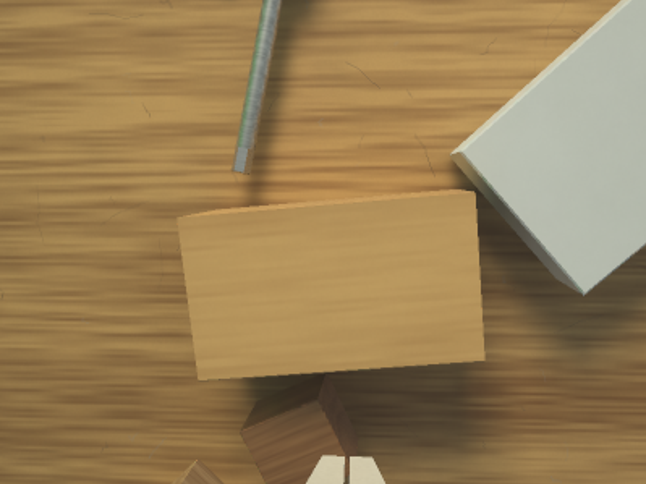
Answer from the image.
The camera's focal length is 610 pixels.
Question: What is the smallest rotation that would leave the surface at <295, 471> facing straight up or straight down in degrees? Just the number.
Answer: 0

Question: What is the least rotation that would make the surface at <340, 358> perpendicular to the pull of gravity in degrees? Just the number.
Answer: 0

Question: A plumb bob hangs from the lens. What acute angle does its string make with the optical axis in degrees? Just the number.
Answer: 9

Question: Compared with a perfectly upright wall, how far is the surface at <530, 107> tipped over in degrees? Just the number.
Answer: 90

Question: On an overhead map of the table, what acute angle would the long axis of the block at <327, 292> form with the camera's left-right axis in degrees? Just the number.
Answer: 5

